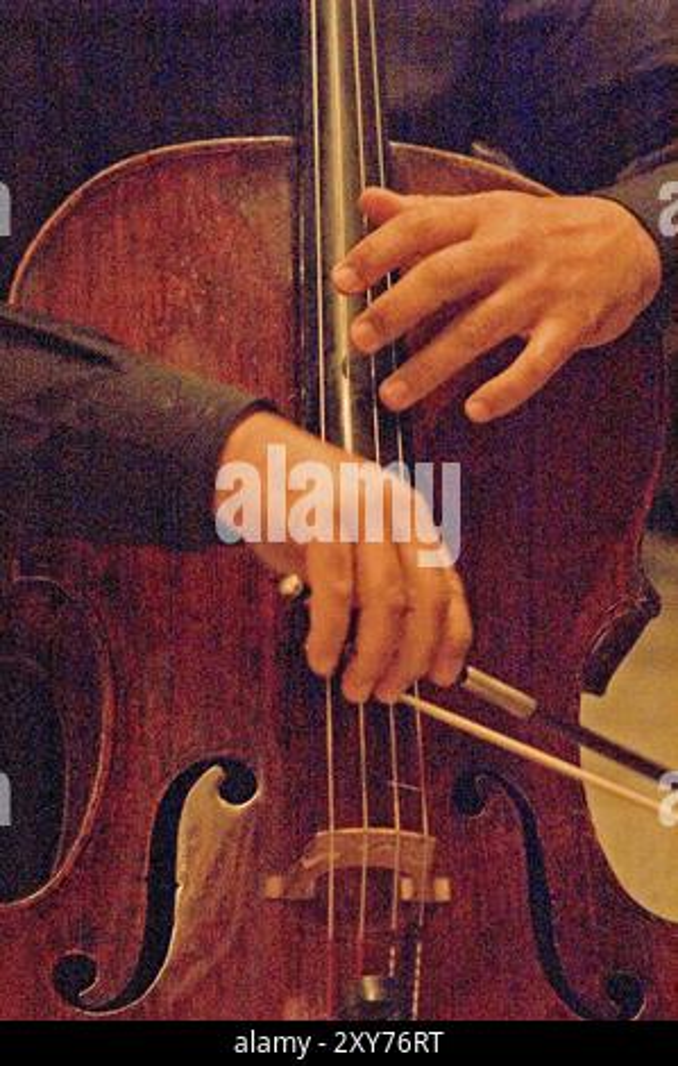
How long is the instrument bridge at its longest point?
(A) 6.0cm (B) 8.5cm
B
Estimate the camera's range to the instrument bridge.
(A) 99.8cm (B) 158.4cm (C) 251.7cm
A
